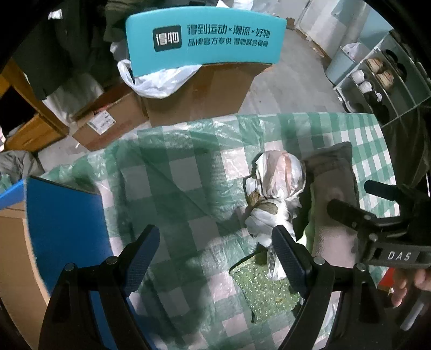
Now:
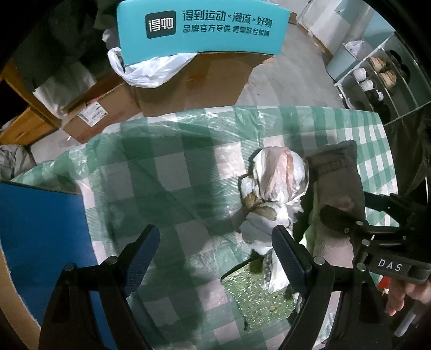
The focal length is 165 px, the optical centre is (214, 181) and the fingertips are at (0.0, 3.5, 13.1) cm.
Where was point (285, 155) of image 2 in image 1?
[283, 157]
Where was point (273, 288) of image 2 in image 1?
[277, 275]
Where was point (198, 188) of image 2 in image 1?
[208, 188]
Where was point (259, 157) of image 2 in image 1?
[260, 160]
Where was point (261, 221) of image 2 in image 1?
[264, 215]
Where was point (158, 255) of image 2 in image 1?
[172, 248]
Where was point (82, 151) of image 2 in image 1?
[101, 156]
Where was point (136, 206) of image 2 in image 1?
[154, 204]
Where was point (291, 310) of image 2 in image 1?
[295, 302]
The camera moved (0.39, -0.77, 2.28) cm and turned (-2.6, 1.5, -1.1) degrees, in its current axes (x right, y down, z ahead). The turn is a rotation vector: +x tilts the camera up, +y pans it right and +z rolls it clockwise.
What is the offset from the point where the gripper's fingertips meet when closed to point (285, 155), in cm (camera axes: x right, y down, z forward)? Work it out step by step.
Same point in image 1: (283, 157)
Lens distortion: small
With the camera's turn undone = (283, 157) rotated by (2.6, -1.5, 1.1) degrees = (279, 151)
Parallax in x = 279 - 285 = -6 px, too small to triangulate
Estimated depth ≈ 15.5 cm
Right of the camera ≈ 7.1 cm
Down from the camera ≈ -2.7 cm
From the fingertips = (right, down, depth) - fingertips = (7.1, -2.7, 15.5) - (0.0, 3.5, 13.1) = (7.1, -6.2, 2.4) cm
Between the fingers? no
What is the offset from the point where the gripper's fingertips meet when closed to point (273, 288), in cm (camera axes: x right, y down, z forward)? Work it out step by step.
Same point in image 1: (277, 275)
Lens distortion: too large to triangulate
Estimated depth ≈ 12.3 cm
Right of the camera ≈ 5.5 cm
Down from the camera ≈ 9.9 cm
From the fingertips = (right, down, depth) - fingertips = (5.5, 9.9, 12.3) - (0.0, 3.5, 13.1) = (5.5, 6.4, -0.8) cm
Between the fingers? no
